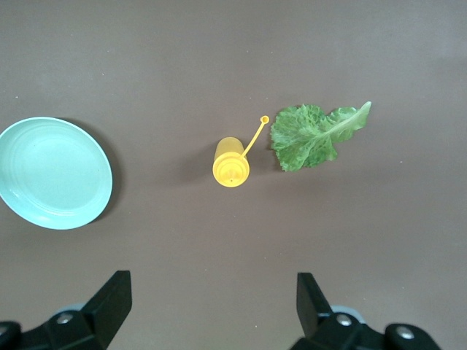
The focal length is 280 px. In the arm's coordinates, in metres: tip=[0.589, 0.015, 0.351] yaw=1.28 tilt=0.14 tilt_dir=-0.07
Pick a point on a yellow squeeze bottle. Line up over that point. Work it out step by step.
Yellow squeeze bottle: at (230, 167)
Where the gripper would land: (220, 183)
Offset right in the picture: about 0.013 m
Offset up in the picture: about 0.022 m
Picture right, in the arm's axes = (cos(yaw), sin(yaw)) = (cos(1.28), sin(1.28)) = (0.287, 0.958)
Picture up, in the arm's axes = (-sin(yaw), cos(yaw)) = (-0.958, 0.287)
Move = offset right * picture right + offset up * picture up = 0.013 * (0.287, 0.958) + 0.022 * (-0.958, 0.287) = (-0.017, 0.019) m
New position = tip + move = (0.589, 0.015) + (-0.017, 0.019) = (0.572, 0.034) m
Distance to move = sqrt((-0.017)^2 + 0.019^2) = 0.025 m
Lined up before the move (within 0.02 m)? 0.025 >= 0.02, so no
